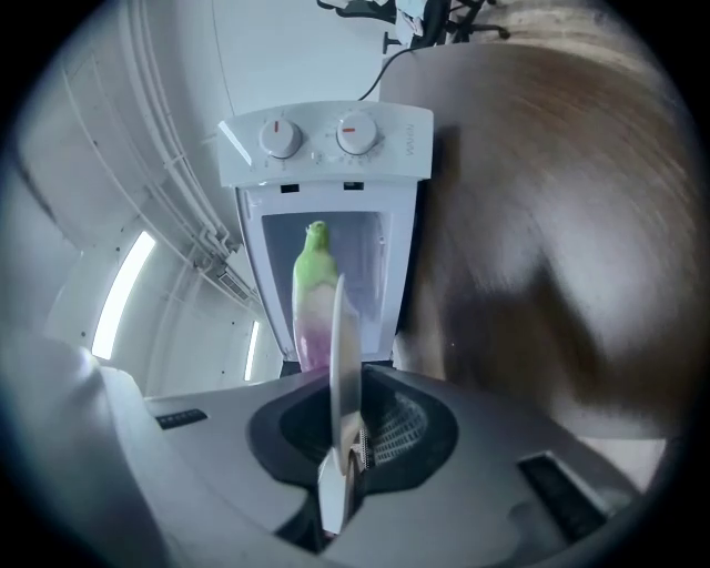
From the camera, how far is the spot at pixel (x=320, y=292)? 4.4 in
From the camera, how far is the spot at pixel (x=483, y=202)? 4.3 in
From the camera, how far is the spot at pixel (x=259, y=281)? 9.6 in
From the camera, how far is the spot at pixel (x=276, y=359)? 154.6 in
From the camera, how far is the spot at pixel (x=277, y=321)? 11.2 in
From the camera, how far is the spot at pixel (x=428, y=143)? 5.4 in
